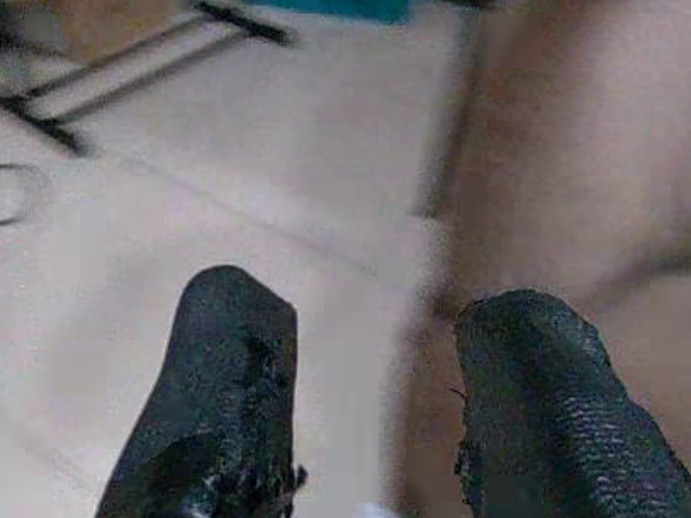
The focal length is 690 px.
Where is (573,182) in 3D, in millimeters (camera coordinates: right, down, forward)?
(176, -59, 536)

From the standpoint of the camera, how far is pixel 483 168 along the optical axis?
21.07 inches

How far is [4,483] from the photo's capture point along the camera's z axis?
0.87 m

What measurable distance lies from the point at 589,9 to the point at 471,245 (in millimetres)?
204

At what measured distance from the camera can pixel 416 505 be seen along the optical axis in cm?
55.4

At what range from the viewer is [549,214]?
0.54 m

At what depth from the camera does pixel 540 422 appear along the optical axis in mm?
70

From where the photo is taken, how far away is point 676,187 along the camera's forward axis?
0.61 metres

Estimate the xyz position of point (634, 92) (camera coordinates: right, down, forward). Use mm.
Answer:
(227, -131, 546)

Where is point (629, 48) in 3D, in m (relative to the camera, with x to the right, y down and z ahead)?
(0.220, -0.163, 0.537)

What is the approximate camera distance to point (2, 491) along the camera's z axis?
865mm

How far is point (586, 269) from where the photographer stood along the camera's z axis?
59.5cm

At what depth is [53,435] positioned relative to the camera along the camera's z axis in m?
0.92

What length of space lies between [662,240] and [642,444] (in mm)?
646
